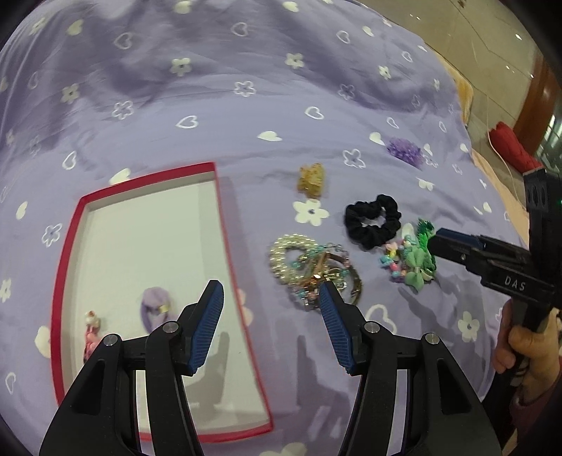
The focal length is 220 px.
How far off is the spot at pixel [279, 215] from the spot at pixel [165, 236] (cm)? 13.1
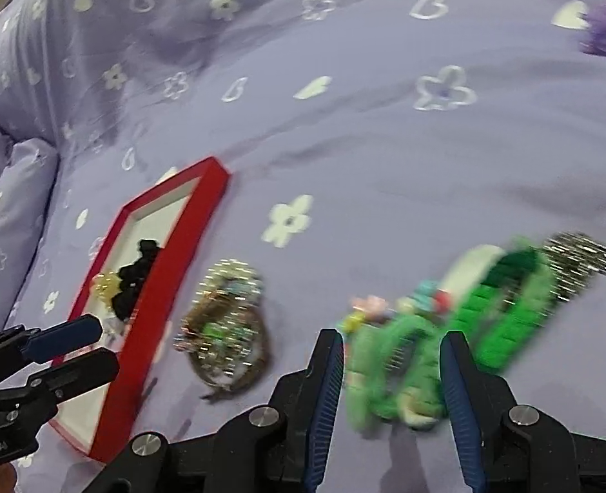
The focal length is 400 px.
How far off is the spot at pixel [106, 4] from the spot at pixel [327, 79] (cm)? 43.2
